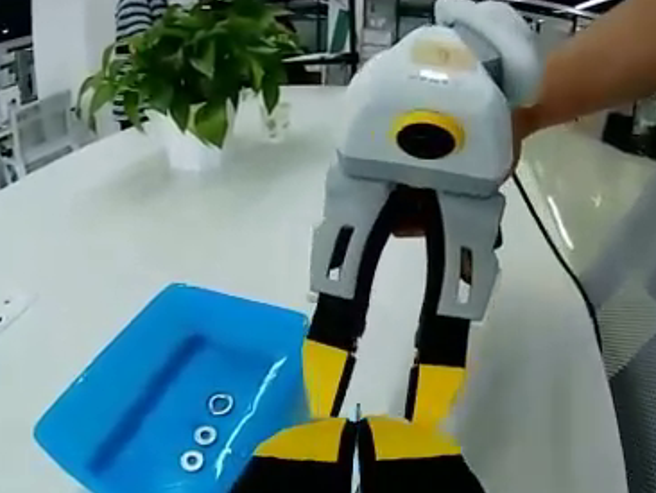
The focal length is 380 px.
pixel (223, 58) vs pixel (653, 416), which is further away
Pixel (223, 58)
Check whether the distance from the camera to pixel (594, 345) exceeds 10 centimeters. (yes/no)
Yes
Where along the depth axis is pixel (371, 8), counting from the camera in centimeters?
Approx. 517 centimeters
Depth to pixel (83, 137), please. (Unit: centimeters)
Approx. 217 centimeters
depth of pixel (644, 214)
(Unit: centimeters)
Approx. 29 centimeters
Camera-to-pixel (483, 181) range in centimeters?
Approx. 15 centimeters
